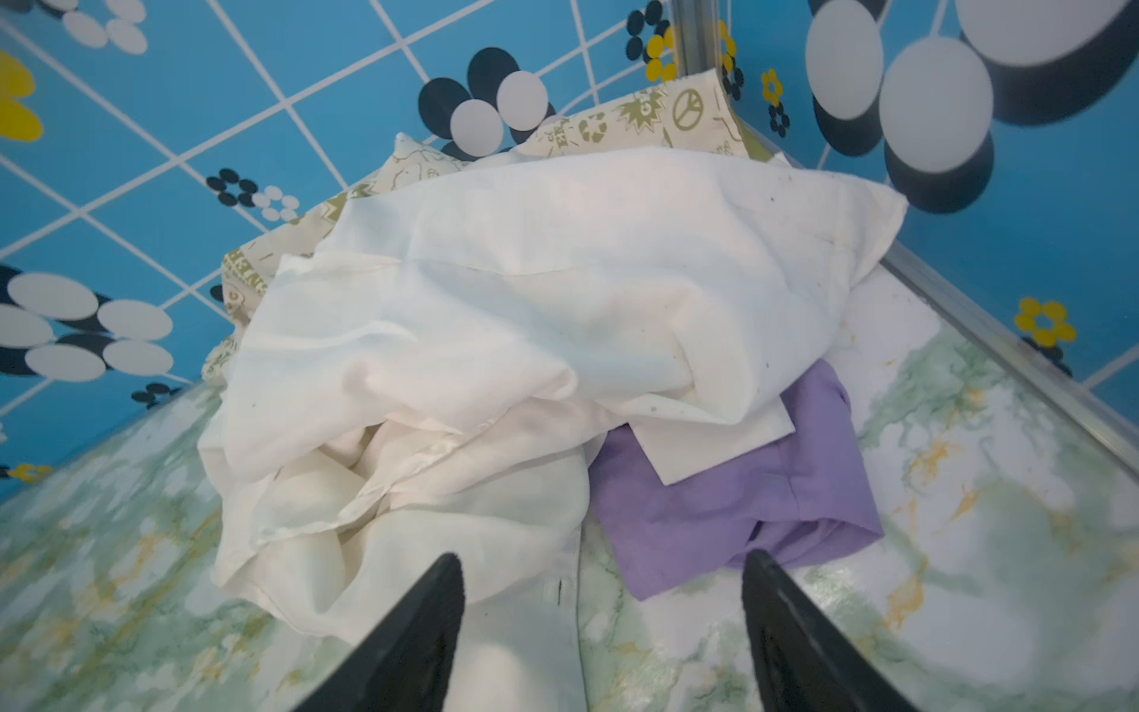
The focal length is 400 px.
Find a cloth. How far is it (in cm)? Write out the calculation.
Pixel: (727, 486)
Edges: (606, 533), (859, 449)
Size in the image = sqrt((859 - 606)^2 + (533 - 449)^2) = 267 px
Real size ≈ 14.1 cm
Distance from the camera = focal length * real size / size in the image = 400 * 14.1 / 267 = 21.1 cm
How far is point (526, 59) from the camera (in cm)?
40.6
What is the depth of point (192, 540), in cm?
35.3
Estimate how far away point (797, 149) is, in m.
0.39
